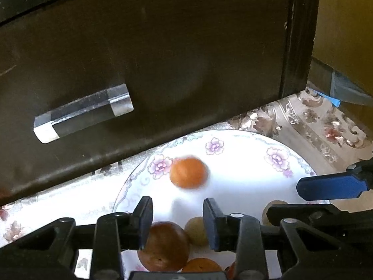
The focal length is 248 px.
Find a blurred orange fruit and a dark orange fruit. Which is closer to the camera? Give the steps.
Blurred orange fruit: at (188, 172), depth ≈ 22.0 cm
Dark orange fruit: at (165, 245), depth ≈ 16.3 cm
Compare the depths: 16.3 < 22.0
Closer: dark orange fruit
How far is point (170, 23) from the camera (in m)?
0.189
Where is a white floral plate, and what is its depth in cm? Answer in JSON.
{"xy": [246, 177], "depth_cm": 22.9}
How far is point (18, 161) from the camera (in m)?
0.217
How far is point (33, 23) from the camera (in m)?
0.146
